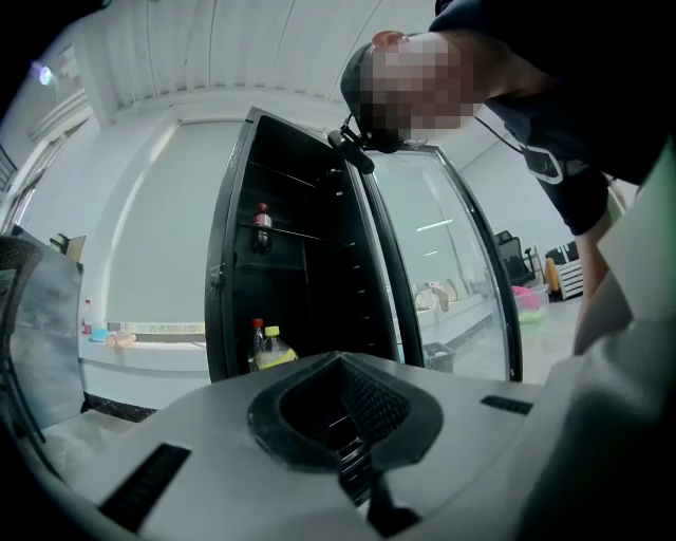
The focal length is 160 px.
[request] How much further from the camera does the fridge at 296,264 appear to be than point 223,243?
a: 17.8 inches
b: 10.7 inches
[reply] a: 17.8 inches
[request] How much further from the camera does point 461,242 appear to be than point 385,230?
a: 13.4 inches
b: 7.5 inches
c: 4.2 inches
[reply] c: 4.2 inches
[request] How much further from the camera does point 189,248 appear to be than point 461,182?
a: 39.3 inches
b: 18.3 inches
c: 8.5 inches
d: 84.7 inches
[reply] b: 18.3 inches
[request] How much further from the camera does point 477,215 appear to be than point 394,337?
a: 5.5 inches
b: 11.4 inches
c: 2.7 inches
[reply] c: 2.7 inches
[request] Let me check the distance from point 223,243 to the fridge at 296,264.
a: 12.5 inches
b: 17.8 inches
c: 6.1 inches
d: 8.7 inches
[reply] b: 17.8 inches
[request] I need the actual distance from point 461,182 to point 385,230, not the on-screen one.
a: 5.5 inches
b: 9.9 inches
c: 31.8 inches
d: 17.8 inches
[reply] d: 17.8 inches
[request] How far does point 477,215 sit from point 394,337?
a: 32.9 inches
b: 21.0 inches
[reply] b: 21.0 inches
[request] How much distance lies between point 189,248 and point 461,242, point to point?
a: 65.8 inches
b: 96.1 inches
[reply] a: 65.8 inches
